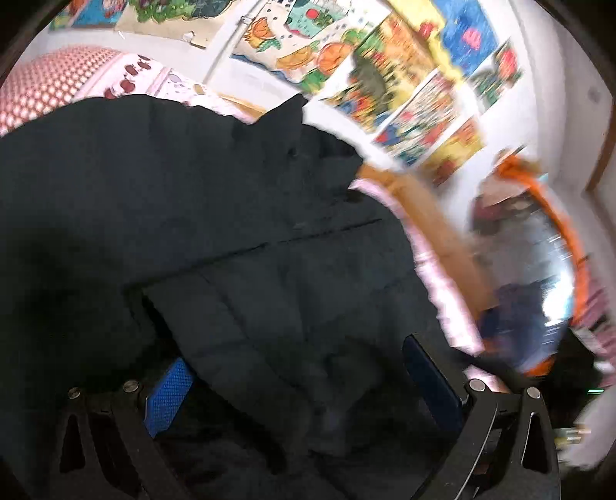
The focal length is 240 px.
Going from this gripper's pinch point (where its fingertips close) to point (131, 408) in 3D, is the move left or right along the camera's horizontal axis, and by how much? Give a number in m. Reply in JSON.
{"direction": "left", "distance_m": 0.055}

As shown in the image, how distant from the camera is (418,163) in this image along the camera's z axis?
82.7 centimetres

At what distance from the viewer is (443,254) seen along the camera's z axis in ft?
2.32

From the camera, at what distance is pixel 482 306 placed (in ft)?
1.88

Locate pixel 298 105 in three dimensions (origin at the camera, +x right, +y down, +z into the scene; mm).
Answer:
(-10, -196, 242)

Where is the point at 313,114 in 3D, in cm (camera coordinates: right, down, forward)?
(2.1, -42.3, 56.3)

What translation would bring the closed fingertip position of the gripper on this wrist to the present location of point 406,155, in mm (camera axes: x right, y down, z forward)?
(389, -470, 665)

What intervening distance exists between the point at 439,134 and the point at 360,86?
0.38 m

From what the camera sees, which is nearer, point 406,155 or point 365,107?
point 365,107

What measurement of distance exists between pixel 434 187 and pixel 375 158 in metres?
0.35

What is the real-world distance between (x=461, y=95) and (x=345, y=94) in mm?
461

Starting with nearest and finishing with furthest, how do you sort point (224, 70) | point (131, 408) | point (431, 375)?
1. point (131, 408)
2. point (431, 375)
3. point (224, 70)

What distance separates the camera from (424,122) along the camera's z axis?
0.66 meters

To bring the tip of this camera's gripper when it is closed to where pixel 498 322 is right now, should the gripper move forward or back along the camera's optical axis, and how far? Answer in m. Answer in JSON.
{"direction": "forward", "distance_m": 0.391}

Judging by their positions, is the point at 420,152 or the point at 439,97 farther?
the point at 420,152

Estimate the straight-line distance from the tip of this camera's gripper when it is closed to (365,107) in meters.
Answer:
0.71

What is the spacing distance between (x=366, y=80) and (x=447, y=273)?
2.110 feet

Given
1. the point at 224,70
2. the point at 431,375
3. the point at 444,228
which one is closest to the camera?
the point at 431,375

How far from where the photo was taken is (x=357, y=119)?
2.022 feet

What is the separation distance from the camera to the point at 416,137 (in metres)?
0.72

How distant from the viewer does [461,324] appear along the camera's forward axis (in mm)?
429

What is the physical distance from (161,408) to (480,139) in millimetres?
1035

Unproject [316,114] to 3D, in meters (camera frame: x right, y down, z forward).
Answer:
(0.028, -0.425, 0.568)

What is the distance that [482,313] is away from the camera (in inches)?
22.35

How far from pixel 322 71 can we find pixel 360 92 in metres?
0.14

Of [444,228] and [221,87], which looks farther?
[444,228]

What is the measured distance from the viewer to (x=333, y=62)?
0.44 metres
